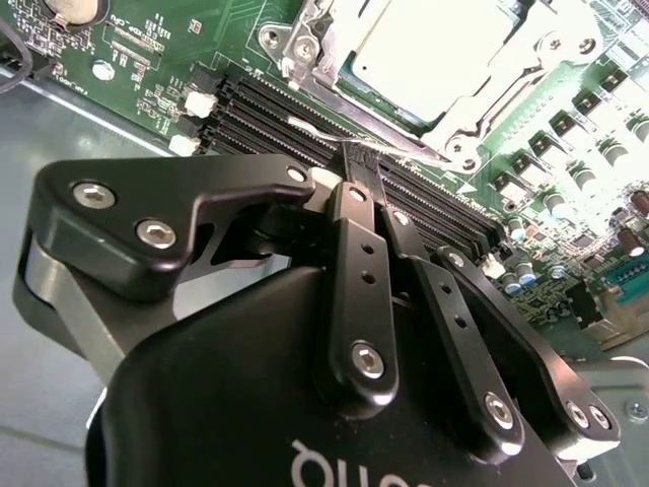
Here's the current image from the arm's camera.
The cpu @ (432, 46) sits 13.6 cm from the camera.
Of the motherboard @ (194, 51) and the surface at (489, 23), the camera is closer to the surface at (489, 23).
From the camera's viewpoint, the farther of the surface at (314, 205) and the surface at (479, 188) is the surface at (479, 188).
Of the surface at (608, 238) and the surface at (381, 455), the shallower in depth is the surface at (381, 455).
Seen from the camera, the surface at (112, 340) lies at a depth of 6.6 cm.
The distance from the camera to the surface at (260, 105) comes out to 16.3 cm.
From the motherboard @ (194, 51) to the surface at (608, 238) it is 20.6 cm.
